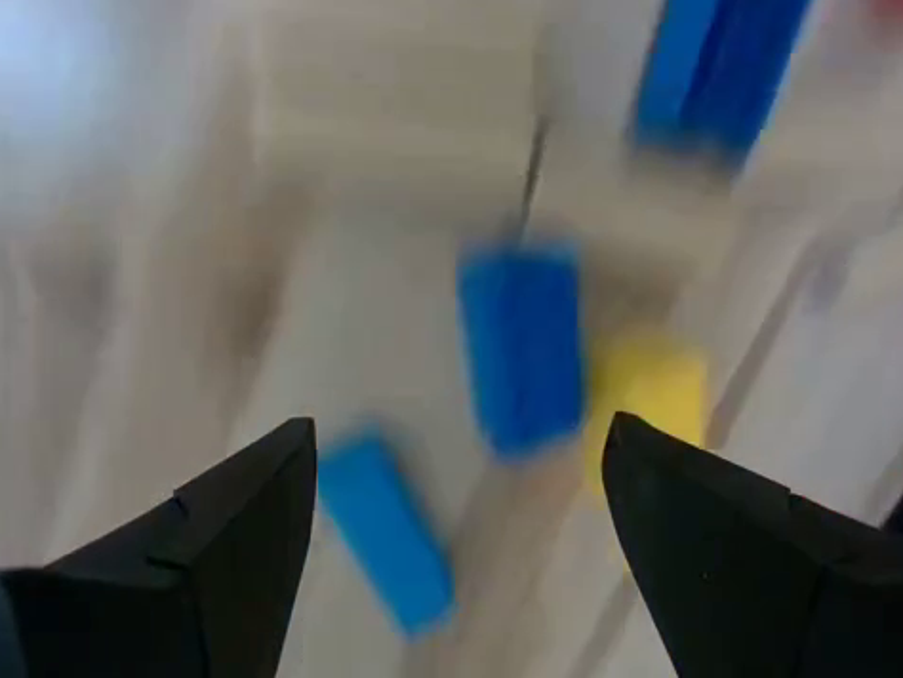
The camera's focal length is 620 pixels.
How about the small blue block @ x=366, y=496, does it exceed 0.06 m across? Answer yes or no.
No
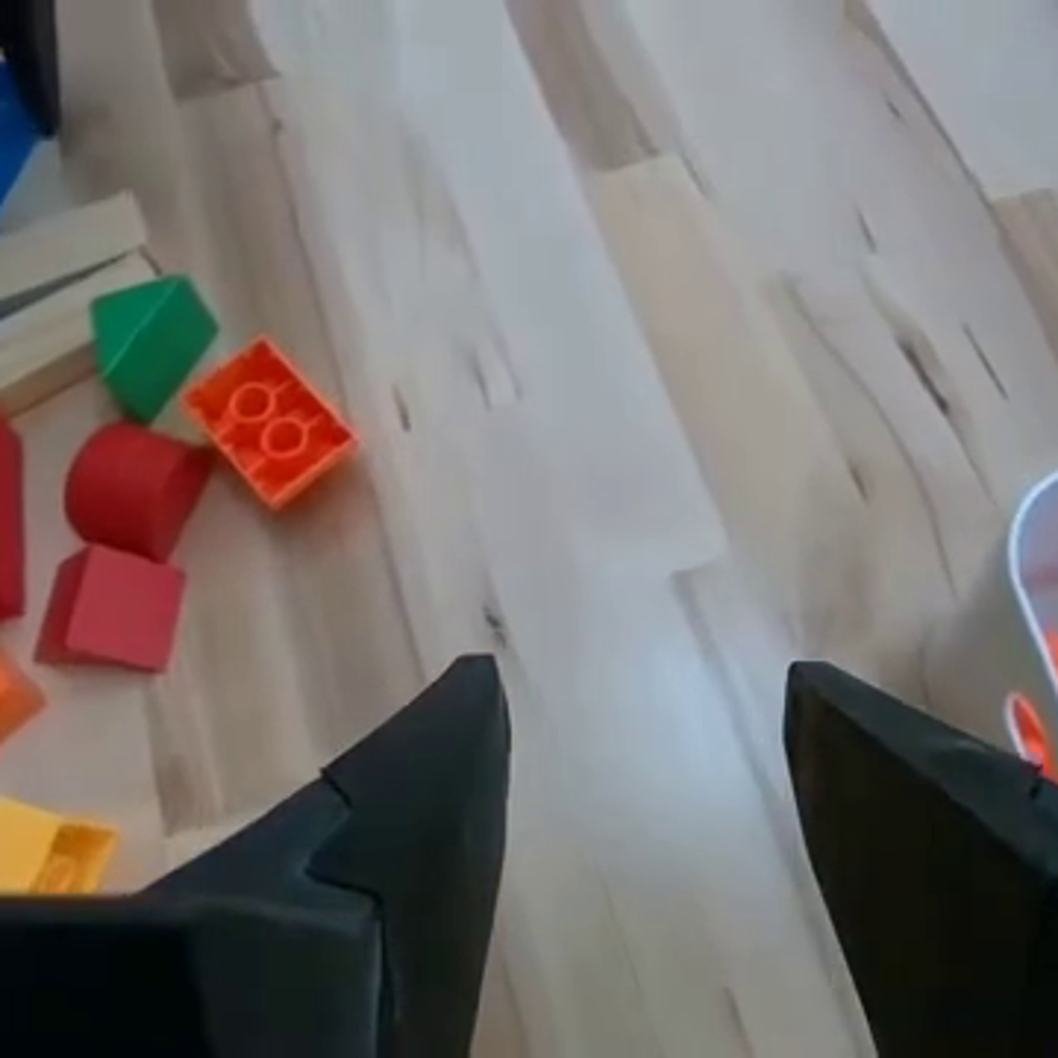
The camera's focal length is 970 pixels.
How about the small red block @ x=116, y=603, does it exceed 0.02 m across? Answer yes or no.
Yes
